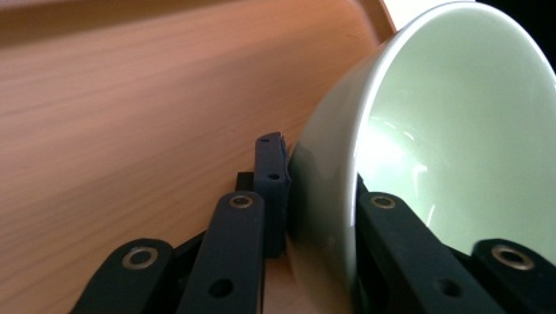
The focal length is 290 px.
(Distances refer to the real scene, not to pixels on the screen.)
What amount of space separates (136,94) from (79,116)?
0.019 m

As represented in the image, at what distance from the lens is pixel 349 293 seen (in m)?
0.066

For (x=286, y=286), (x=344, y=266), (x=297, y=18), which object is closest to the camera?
(x=344, y=266)

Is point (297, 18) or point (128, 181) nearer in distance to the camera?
point (128, 181)

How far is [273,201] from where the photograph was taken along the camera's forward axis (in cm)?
7.9

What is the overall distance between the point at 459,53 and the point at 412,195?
0.068 meters

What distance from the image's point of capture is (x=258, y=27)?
13.4 centimetres

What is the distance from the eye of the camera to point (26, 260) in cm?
8.1

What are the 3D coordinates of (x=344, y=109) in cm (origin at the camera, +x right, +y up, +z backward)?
(1.7, 1.2, -7.5)

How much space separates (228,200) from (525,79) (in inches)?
4.17

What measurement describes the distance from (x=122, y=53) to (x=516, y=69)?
13.5 cm

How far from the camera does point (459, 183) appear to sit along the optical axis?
125 mm

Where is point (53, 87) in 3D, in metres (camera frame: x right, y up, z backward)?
(-0.070, 0.022, -0.090)

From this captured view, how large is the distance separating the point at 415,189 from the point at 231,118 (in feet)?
0.304

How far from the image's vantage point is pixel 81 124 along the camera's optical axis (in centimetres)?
9.2

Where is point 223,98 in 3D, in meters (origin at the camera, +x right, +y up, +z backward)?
(-0.022, 0.024, -0.120)

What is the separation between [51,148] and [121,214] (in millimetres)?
29

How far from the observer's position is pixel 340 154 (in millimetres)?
70

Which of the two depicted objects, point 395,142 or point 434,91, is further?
point 395,142

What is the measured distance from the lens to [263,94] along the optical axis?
0.130 m

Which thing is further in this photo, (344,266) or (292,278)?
(292,278)

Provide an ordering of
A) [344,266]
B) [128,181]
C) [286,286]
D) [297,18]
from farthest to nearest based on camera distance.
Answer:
1. [297,18]
2. [286,286]
3. [128,181]
4. [344,266]

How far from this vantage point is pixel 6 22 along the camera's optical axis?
0.081 m
